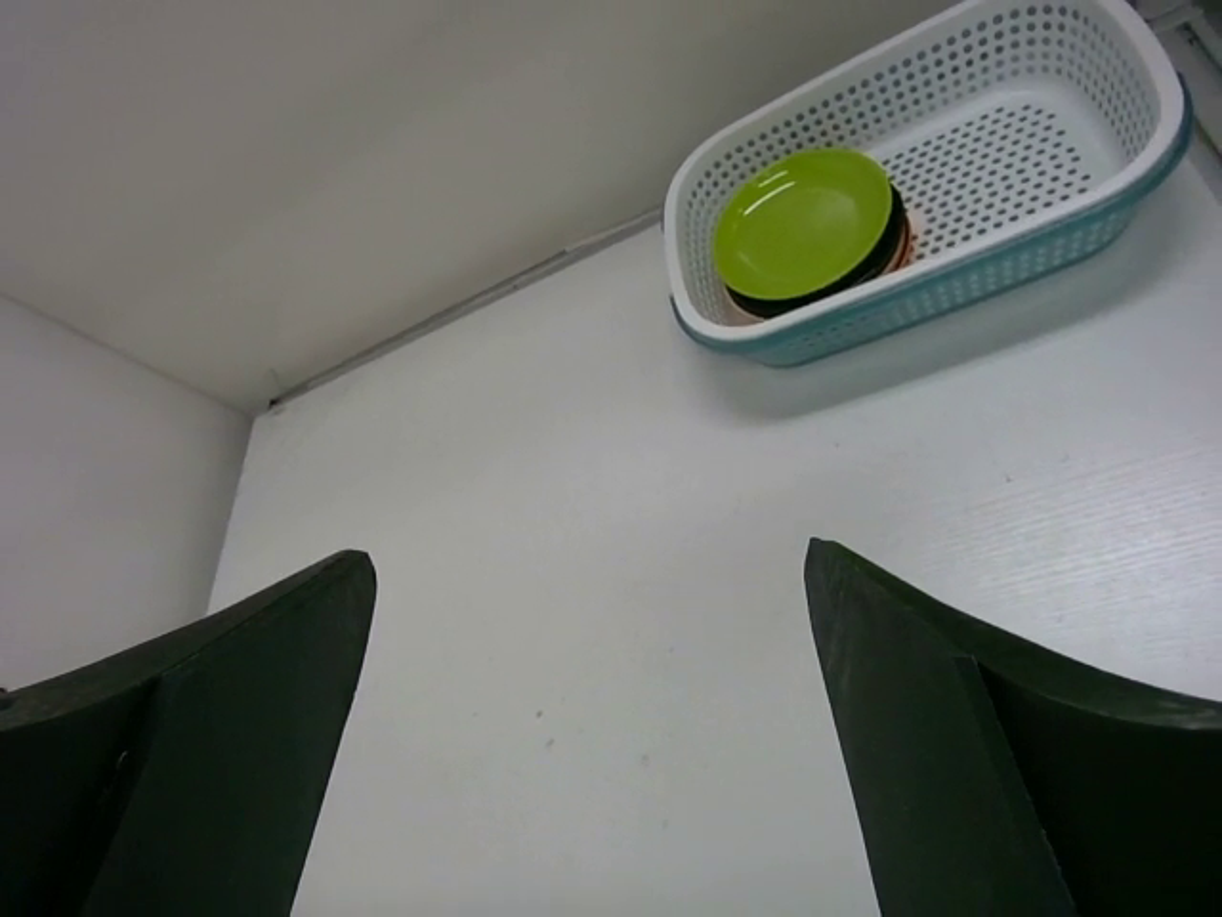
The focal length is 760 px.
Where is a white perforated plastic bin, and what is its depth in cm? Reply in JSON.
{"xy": [1024, 123], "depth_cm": 60.3}
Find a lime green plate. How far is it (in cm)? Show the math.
Position in the image: (808, 218)
Edges: (716, 267), (887, 181)
Apparent size = √((887 - 716)² + (267 - 181)²) = 191 px
Physical size ≈ 14.5 cm
Distance = focal length · physical size / apparent size = 760 · 14.5 / 191 = 57.7 cm
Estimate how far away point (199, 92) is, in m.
0.692
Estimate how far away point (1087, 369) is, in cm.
50.1
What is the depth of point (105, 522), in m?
0.922
